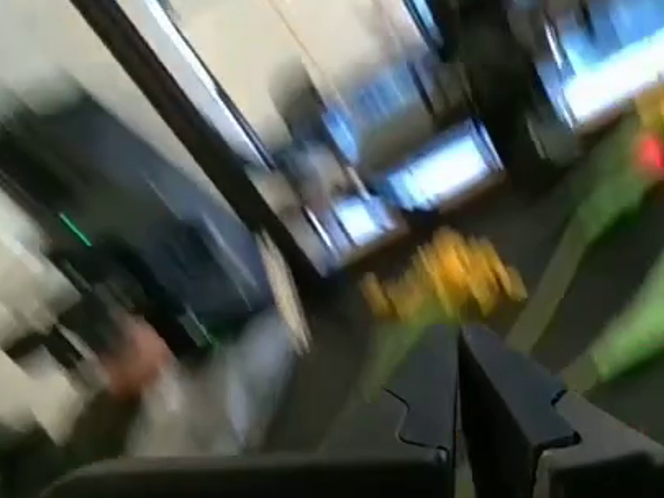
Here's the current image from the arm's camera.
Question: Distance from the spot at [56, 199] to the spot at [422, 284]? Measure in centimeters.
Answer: 288.7 centimeters

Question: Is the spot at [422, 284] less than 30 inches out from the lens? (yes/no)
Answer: Yes

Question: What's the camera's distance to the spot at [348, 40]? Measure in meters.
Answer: 3.081 meters

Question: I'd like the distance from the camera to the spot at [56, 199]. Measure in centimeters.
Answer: 301.3 centimeters

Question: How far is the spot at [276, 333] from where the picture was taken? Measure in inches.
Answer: 29.4 inches

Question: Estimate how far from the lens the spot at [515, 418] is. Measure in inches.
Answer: 2.5 inches

